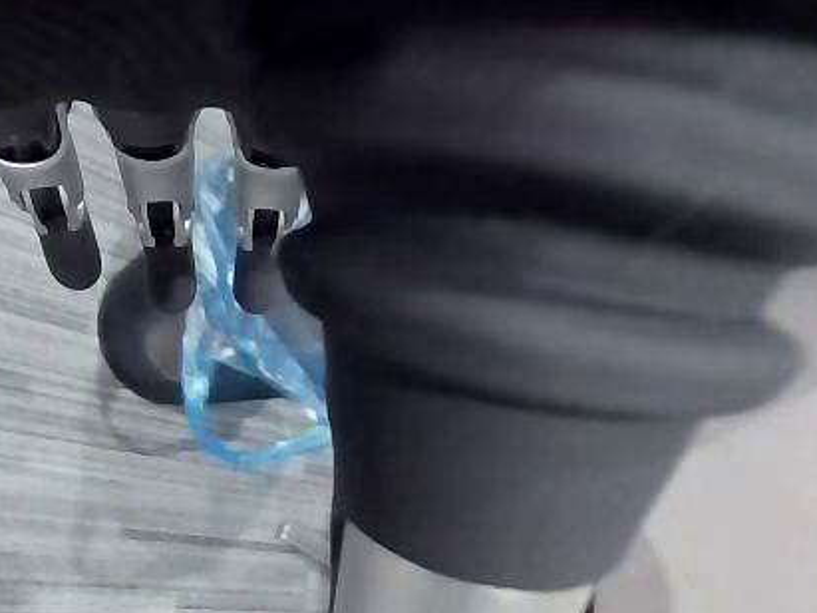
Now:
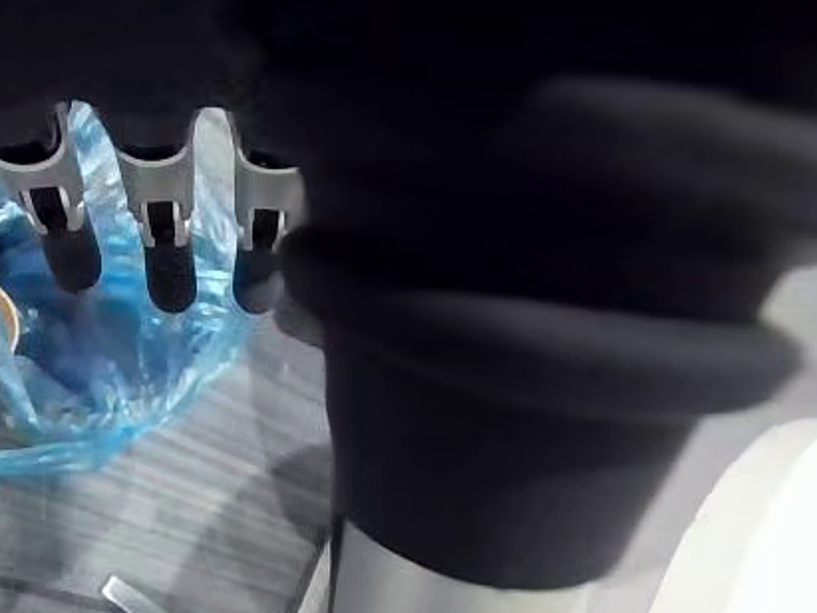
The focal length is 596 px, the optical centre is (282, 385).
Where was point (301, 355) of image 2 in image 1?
hidden
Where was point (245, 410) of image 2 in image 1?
hidden
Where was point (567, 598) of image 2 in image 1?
on the gripper
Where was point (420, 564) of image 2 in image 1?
on the gripper
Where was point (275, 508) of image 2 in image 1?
hidden
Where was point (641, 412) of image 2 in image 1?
on the gripper
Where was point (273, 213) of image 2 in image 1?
on the gripper
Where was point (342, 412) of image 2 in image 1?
on the gripper
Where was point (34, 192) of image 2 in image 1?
on the gripper
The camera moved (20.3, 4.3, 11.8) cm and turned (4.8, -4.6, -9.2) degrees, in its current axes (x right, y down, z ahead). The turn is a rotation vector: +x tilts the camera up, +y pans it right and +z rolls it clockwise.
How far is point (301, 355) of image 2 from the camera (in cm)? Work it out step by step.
Match in image 1: hidden, so can't triangulate
Depth by eye ≈ 77.6 cm
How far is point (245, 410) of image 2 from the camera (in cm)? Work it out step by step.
Match in image 1: hidden, so can't triangulate
Depth by eye ≈ 72.2 cm
